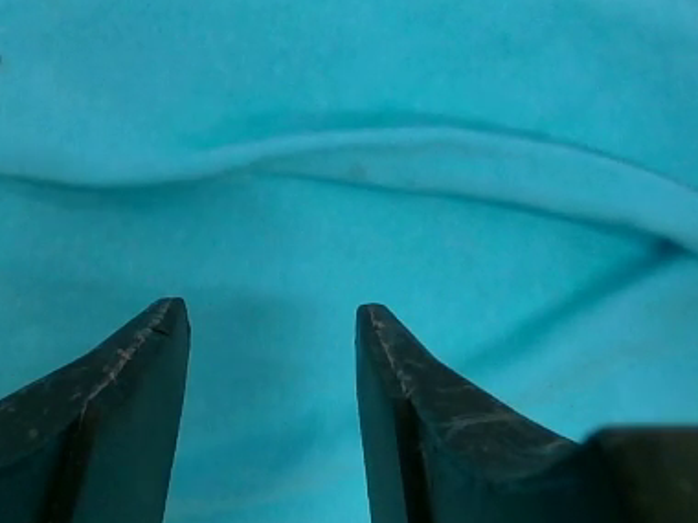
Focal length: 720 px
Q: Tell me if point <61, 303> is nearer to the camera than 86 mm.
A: no
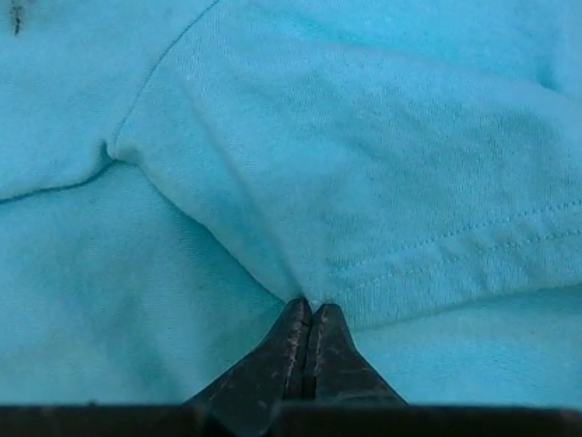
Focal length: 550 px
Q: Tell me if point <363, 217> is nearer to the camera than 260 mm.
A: yes
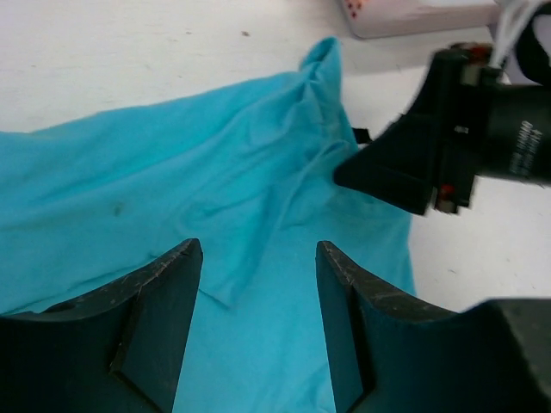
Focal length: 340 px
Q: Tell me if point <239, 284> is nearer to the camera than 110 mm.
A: no
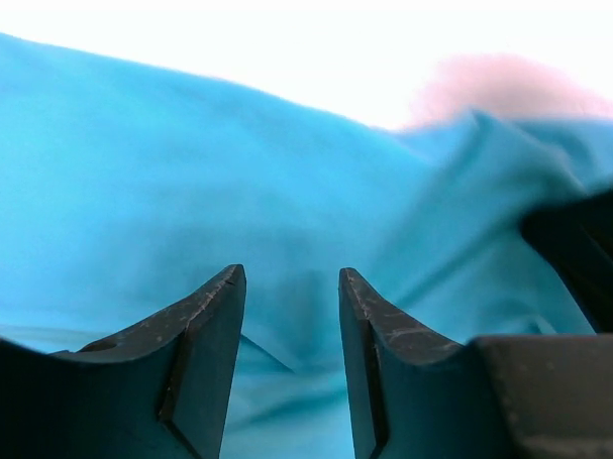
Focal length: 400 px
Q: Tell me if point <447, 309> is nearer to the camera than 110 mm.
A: no
